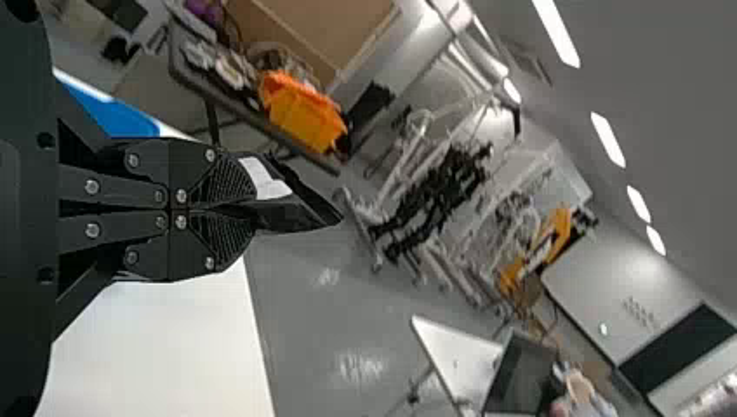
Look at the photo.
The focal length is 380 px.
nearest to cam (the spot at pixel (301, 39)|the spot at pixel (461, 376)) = spot at pixel (461, 376)
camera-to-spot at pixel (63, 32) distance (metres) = 2.57
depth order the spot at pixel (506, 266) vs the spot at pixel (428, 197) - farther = spot at pixel (506, 266)
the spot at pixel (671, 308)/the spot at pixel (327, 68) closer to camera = spot at pixel (327, 68)
